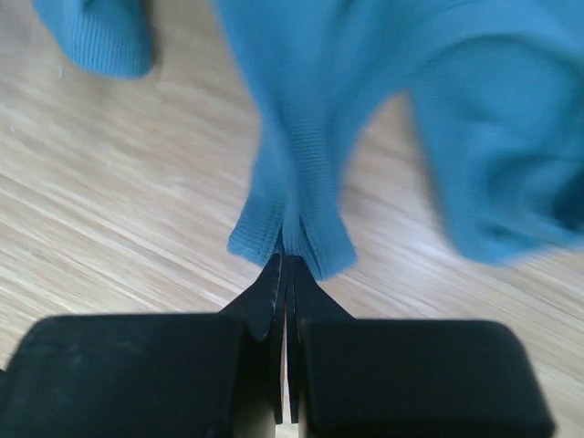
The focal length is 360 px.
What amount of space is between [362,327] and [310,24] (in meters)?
0.158

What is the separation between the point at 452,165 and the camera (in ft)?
0.531

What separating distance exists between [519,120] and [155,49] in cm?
17.3

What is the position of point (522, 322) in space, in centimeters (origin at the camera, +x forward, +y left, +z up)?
(18.4, -11.9, -5.4)

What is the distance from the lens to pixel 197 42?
0.172m

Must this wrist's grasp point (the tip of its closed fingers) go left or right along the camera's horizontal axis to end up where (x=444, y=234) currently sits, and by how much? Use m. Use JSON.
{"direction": "right", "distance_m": 0.079}

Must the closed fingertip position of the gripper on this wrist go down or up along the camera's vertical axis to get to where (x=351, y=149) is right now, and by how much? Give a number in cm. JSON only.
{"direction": "up", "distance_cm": 5.2}

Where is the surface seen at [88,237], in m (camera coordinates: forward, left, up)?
(0.204, 0.118, -0.011)

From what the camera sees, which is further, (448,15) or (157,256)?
(157,256)

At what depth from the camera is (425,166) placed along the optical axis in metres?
0.173

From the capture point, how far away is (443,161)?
0.164m

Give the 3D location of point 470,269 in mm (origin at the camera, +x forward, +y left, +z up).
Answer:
(181, -90, -26)

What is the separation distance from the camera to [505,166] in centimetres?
15.6

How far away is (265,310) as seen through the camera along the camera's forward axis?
8.6 cm

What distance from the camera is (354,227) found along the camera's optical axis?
18.4 cm

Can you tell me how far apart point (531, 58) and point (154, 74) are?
0.173 metres

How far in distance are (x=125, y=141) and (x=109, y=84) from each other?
0.030 m

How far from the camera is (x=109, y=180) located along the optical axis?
0.195 metres

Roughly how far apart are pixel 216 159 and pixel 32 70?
0.355ft

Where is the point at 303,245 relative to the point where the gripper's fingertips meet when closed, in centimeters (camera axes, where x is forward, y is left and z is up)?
(0.9, -0.7, 0.6)

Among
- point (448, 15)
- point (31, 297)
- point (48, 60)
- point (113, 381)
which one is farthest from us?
point (31, 297)

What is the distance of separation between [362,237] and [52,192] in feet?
0.573

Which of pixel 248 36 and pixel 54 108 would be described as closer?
pixel 248 36

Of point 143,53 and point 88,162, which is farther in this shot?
point 88,162

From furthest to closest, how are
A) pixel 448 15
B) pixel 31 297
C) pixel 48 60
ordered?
pixel 31 297 → pixel 48 60 → pixel 448 15

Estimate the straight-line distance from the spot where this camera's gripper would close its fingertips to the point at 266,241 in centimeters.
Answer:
1.5

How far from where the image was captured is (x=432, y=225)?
179mm
